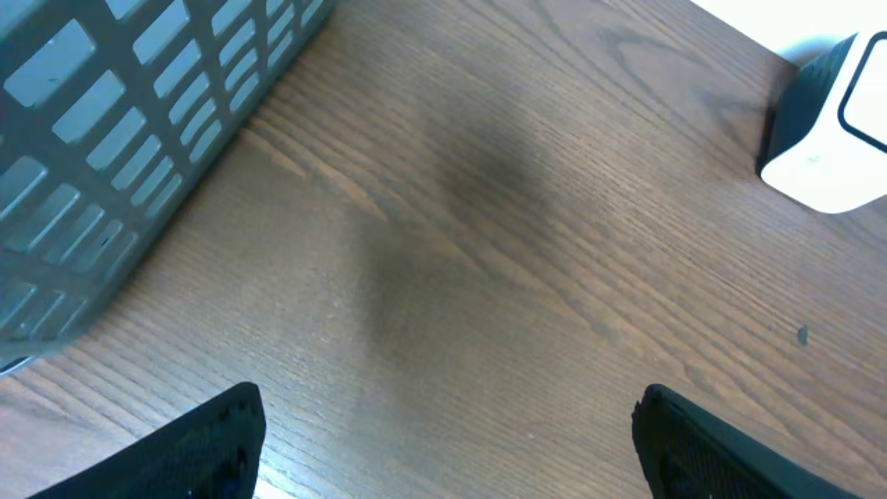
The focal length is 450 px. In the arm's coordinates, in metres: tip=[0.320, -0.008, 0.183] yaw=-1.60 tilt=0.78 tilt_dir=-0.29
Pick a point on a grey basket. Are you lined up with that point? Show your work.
Grey basket: pixel (136, 76)
Spot straight below the gripper: (364, 393)
Gap right in the image ≈ -0.098 m
Gap up in the image ≈ 0.106 m
Image right, in the arm's axes = (cos(yaw), sin(yaw)) = (cos(-1.60), sin(-1.60)) = (-0.029, -1.000)
Image up, in the arm's axes = (-sin(yaw), cos(yaw)) = (1.000, -0.029)
Move = gap right × image right + gap up × image up = -0.098 × (-0.029, -1.000) + 0.106 × (1.000, -0.029) = (0.109, 0.095) m
New position = tip + move = (0.320, -0.008) + (0.109, 0.095) = (0.429, 0.087) m
Length of the move = √(0.109² + 0.095²) = 0.145 m
Lined up (within 0.02 m)? 0.145 ≥ 0.02, so no
